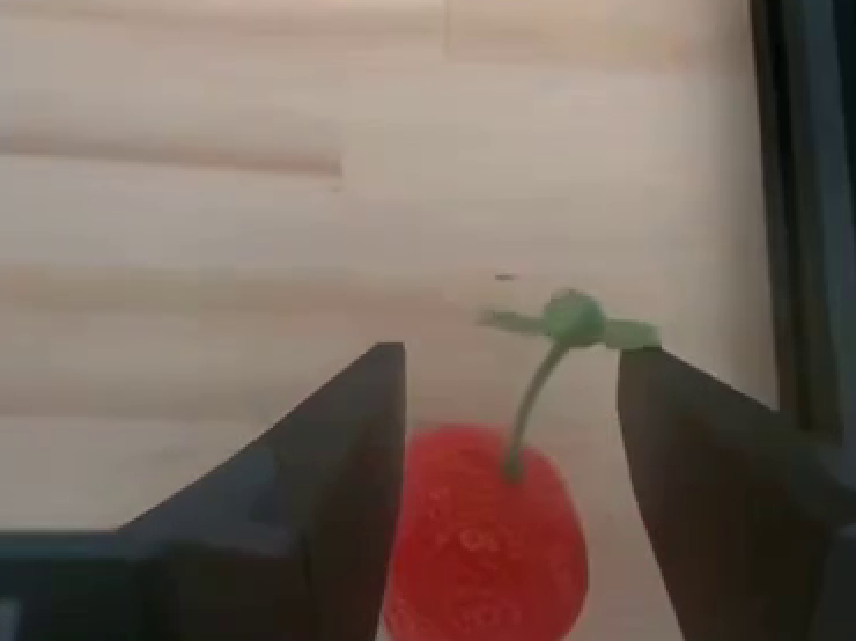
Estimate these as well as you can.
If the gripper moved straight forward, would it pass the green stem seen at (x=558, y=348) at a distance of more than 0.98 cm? Yes.
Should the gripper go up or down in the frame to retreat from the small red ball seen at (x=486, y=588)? up
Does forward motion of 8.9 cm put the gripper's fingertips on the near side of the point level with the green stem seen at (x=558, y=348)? No.
